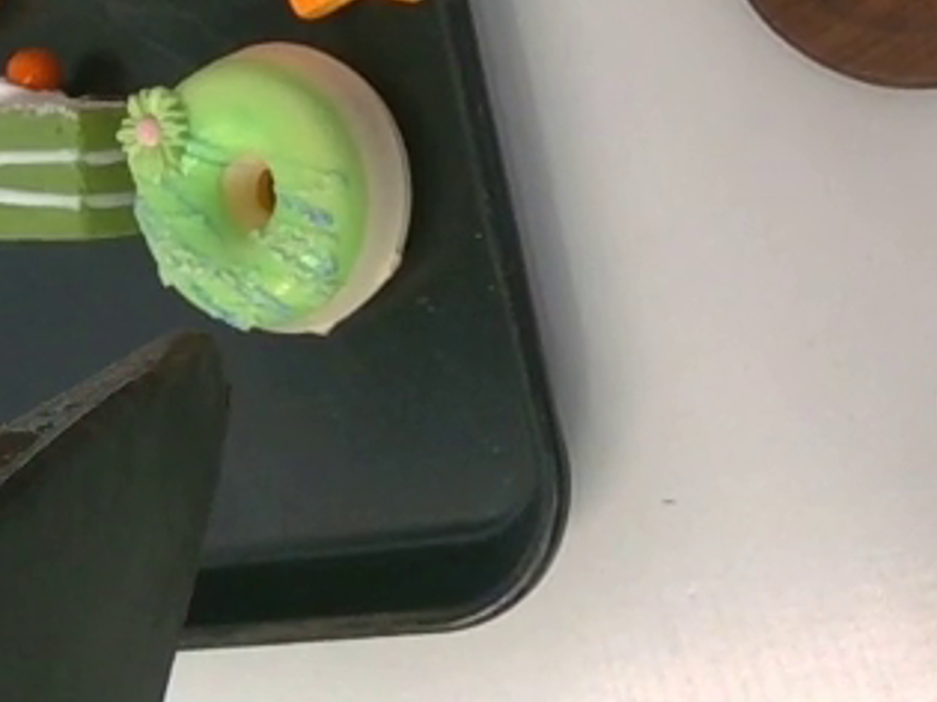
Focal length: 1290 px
Q: If the green doughnut were pushed to the left in the image, would it end up nearer the photo's centre?
A: No
Q: Suppose the image were accidentally flipped top-to-bottom. On which side of centre would the green doughnut then be, left or right?
A: Left
